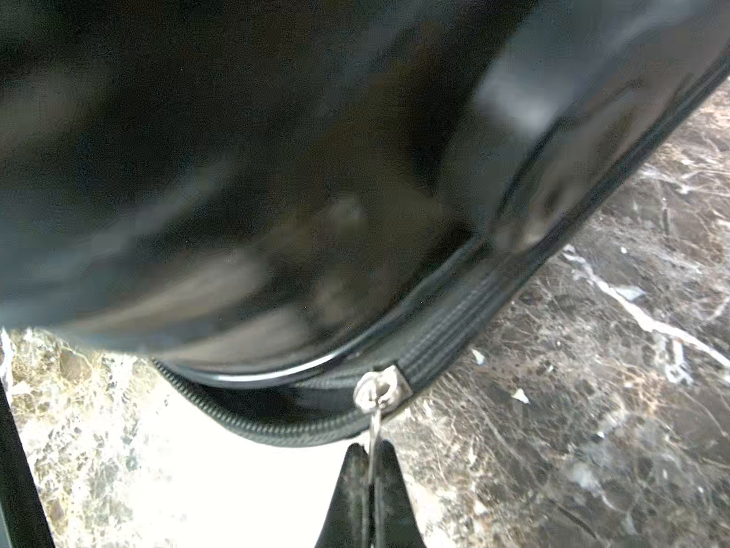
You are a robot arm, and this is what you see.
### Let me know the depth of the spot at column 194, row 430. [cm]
19.4cm

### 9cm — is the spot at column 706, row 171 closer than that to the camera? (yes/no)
no

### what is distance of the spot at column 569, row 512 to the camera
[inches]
5.7in

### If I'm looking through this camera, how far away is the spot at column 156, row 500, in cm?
18.4cm

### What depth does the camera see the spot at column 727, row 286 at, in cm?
16.7cm

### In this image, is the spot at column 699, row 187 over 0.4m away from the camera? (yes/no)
no

